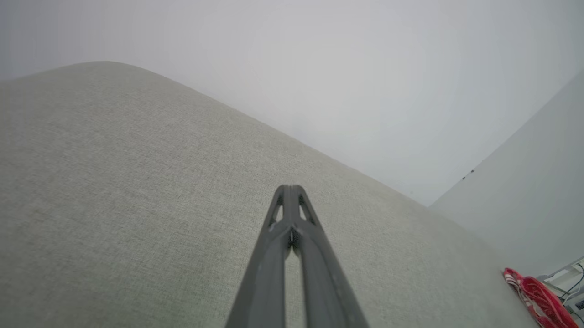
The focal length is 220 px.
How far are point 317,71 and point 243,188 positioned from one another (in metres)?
0.364

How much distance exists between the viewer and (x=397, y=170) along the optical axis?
0.667m

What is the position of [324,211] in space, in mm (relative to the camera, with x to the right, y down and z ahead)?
(44, 72, 293)

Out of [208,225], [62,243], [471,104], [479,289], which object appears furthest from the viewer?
[471,104]

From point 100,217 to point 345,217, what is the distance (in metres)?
0.260

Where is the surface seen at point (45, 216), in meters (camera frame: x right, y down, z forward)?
(-0.177, 0.044, 0.155)

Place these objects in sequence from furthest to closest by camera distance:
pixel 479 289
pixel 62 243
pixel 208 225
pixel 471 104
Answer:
pixel 471 104, pixel 479 289, pixel 208 225, pixel 62 243

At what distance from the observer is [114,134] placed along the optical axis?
241 mm

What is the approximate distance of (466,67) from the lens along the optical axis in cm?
49.3

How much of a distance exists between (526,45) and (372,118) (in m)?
0.351

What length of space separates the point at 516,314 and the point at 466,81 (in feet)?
1.529

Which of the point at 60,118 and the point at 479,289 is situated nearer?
the point at 60,118

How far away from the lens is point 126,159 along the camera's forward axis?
224 mm

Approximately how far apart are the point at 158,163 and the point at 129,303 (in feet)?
0.438

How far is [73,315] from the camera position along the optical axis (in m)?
0.126

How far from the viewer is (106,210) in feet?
0.585

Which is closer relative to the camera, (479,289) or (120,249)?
(120,249)

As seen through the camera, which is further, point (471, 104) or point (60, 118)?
point (471, 104)

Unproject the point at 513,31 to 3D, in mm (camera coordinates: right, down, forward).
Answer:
(461, -258, 437)

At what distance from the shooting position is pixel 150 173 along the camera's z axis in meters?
0.224

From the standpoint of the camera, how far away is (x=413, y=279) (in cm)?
27.4

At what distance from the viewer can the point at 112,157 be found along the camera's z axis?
217 mm

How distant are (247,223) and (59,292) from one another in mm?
141
